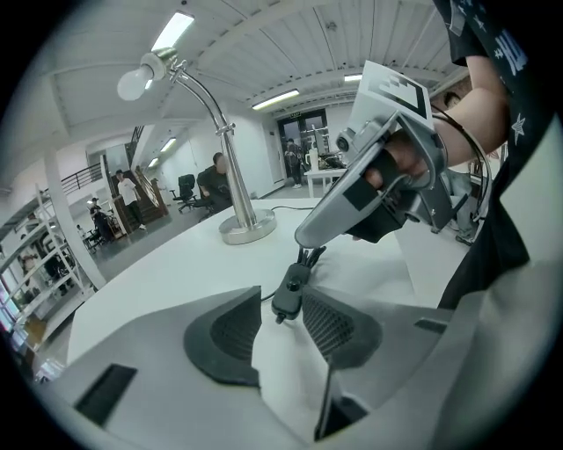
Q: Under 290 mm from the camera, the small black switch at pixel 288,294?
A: yes
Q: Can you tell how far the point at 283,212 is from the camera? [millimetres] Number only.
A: 423
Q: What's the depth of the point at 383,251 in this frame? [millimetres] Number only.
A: 188
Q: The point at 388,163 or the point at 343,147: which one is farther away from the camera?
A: point at 343,147
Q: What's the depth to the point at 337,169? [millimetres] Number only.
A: 1494
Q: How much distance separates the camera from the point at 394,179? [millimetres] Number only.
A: 82
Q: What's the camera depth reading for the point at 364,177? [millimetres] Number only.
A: 89
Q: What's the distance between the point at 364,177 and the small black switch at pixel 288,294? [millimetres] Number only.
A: 127
